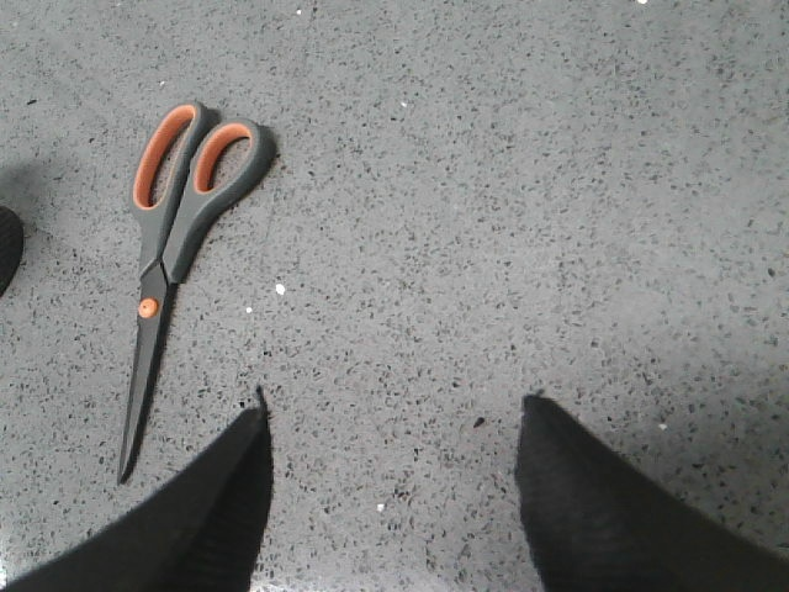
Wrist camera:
The depth at the scissors is 31.1 cm.
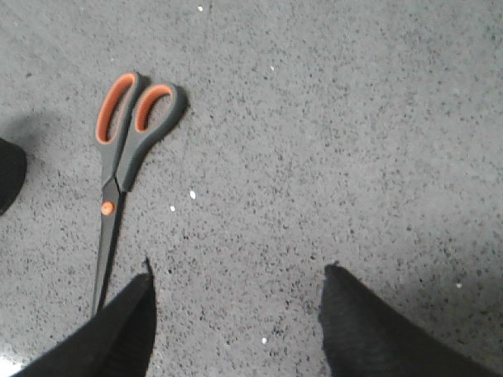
The depth at the scissors is 32.6 cm.
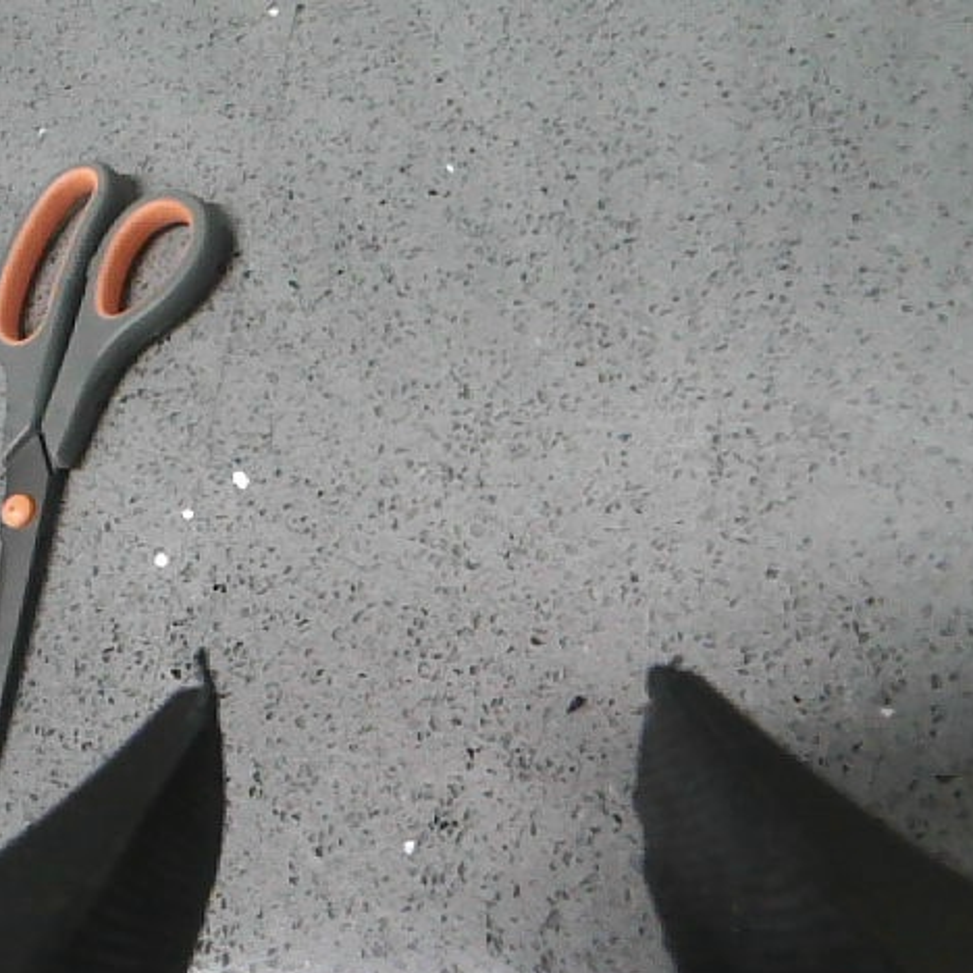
The depth at the scissors is 31.1 cm.
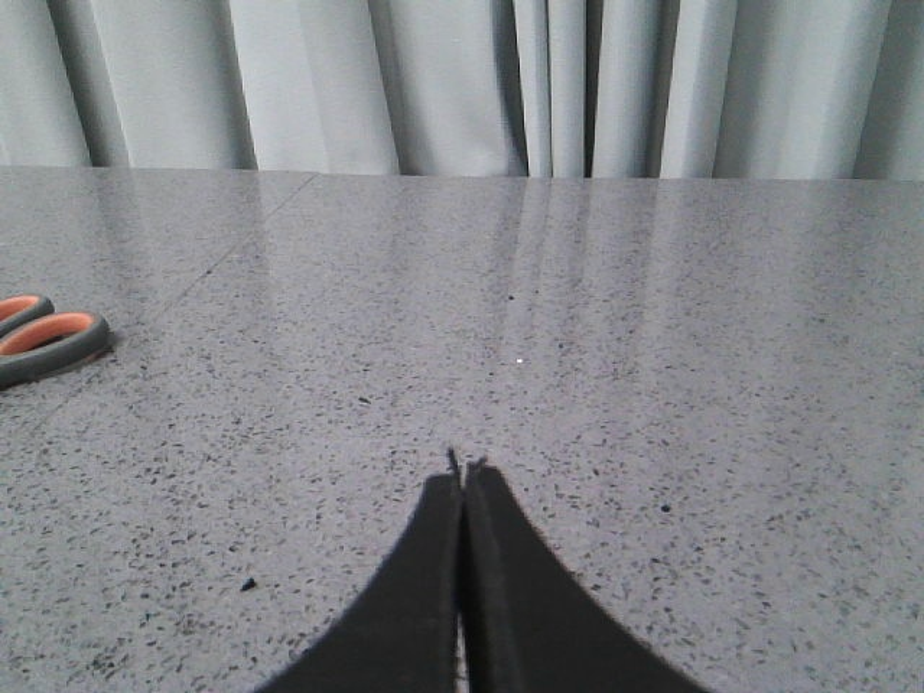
The depth at the scissors located at (44, 340) is 33.7 cm.
